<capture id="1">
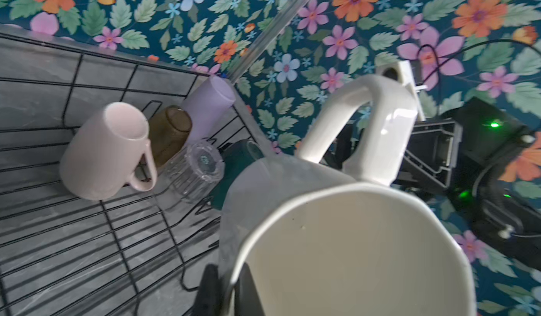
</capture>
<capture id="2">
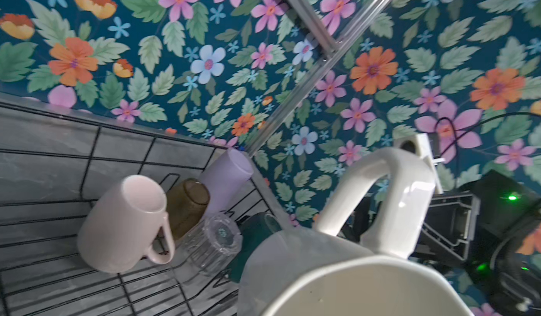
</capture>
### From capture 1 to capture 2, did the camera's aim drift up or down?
up

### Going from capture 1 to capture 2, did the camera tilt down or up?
up

